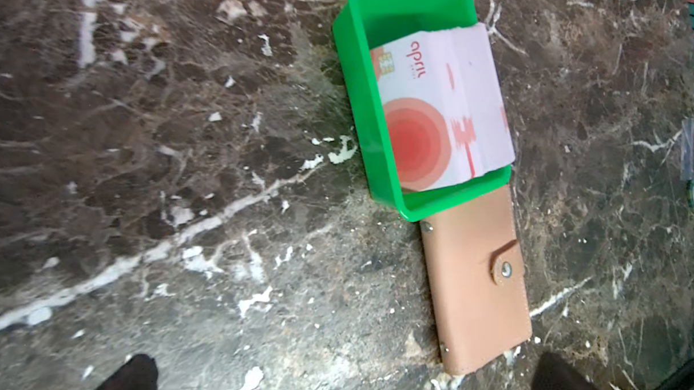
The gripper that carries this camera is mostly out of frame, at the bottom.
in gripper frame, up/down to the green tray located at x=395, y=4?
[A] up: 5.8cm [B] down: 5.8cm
A

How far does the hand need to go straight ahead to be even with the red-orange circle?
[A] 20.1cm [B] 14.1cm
B

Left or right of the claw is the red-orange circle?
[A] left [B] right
B

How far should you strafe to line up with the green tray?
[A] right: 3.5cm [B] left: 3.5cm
A

